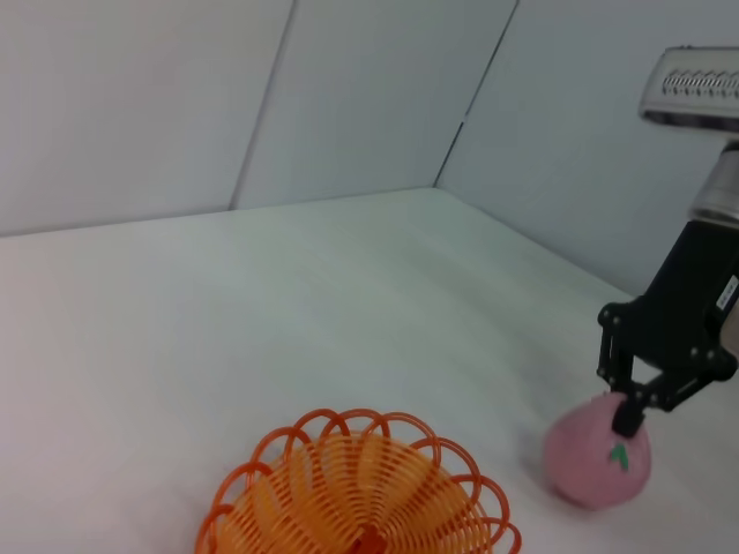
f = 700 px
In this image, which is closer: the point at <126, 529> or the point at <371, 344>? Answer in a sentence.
Of the point at <126, 529> and the point at <371, 344>, the lower depth value goes to the point at <126, 529>.
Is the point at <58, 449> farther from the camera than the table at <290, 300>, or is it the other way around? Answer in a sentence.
Comparing the table at <290, 300> and the point at <58, 449>, the more distant object is the table at <290, 300>.
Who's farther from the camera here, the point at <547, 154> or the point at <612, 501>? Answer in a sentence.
Of the point at <547, 154> and the point at <612, 501>, the more distant from the viewpoint is the point at <547, 154>.
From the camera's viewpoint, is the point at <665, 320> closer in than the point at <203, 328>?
yes
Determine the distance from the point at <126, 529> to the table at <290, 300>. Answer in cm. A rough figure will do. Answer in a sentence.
Measured point to point, the point at <126, 529> and the table at <290, 300> are 26 centimeters apart.
